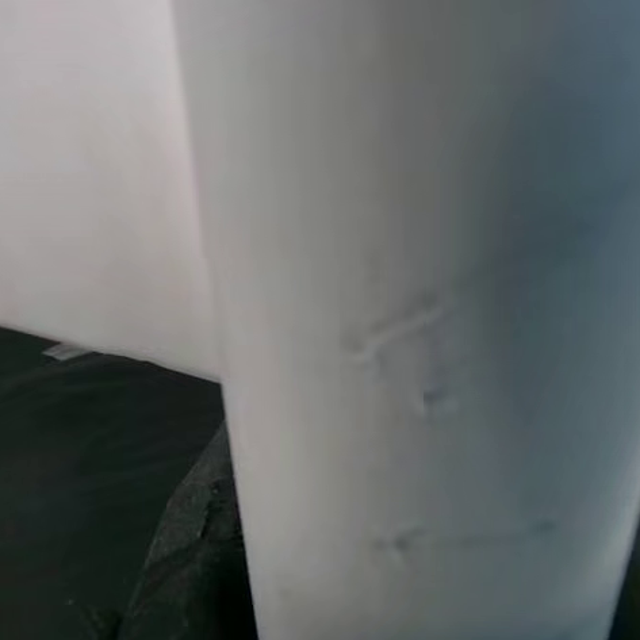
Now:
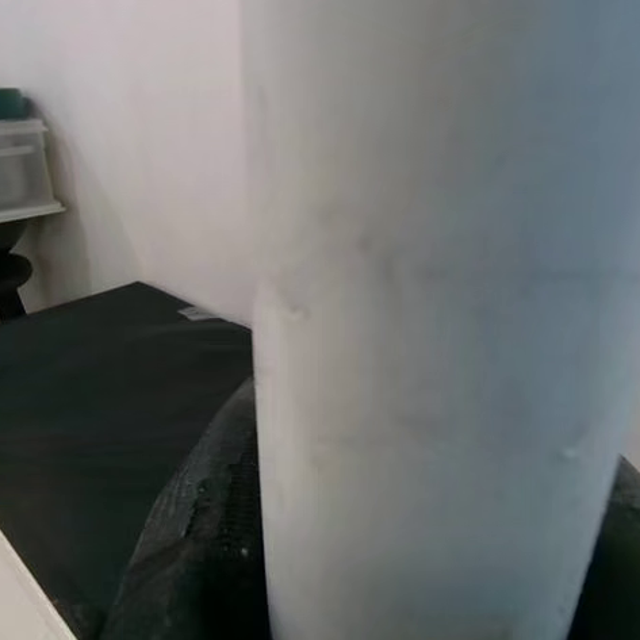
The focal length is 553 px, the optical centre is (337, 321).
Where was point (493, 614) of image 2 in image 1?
out of view
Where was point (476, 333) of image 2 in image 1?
out of view
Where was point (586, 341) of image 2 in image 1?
out of view
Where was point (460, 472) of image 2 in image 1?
out of view
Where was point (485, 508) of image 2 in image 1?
out of view
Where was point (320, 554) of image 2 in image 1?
out of view
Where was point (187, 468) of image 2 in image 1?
on the gripper
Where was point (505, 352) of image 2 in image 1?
out of view
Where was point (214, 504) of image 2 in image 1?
on the gripper
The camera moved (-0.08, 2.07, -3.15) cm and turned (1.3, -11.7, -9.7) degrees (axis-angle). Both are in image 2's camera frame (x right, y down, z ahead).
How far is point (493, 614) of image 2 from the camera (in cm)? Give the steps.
Match in image 1: out of view, so can't triangulate
Depth: about 5.8 cm
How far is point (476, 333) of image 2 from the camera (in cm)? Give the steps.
Match in image 1: out of view, so can't triangulate
Depth: about 5.1 cm
